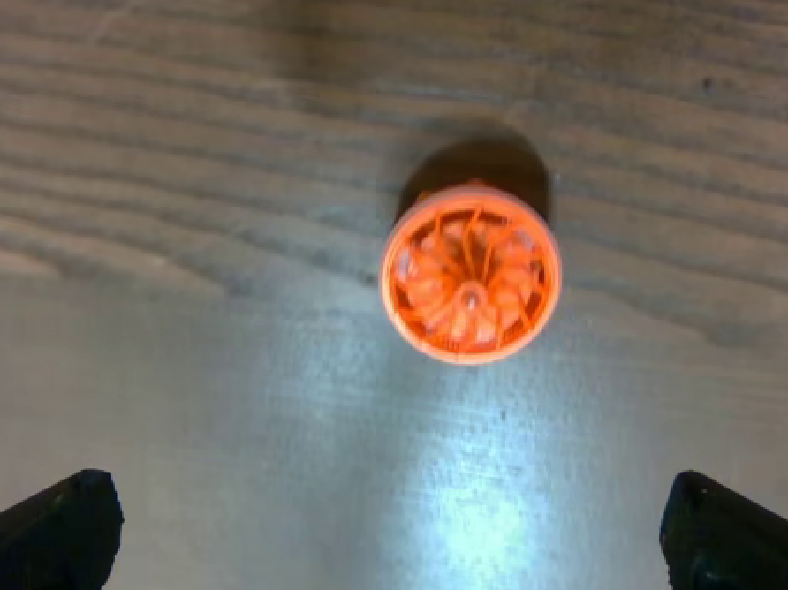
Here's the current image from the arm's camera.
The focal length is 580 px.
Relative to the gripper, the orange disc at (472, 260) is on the right.
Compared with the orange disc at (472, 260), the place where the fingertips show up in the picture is lower.
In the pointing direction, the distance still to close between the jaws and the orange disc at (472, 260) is 78 mm.
